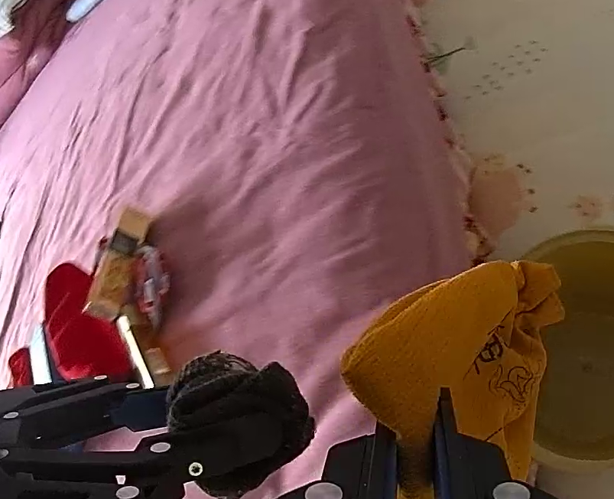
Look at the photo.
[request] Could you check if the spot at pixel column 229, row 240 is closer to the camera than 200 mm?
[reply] nope
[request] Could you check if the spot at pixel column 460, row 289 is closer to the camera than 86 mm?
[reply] nope
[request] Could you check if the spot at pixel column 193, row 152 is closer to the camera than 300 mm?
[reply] nope
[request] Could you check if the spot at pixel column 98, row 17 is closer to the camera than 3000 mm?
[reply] yep
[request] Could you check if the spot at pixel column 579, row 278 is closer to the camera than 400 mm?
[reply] nope
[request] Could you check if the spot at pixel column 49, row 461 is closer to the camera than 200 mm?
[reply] yep
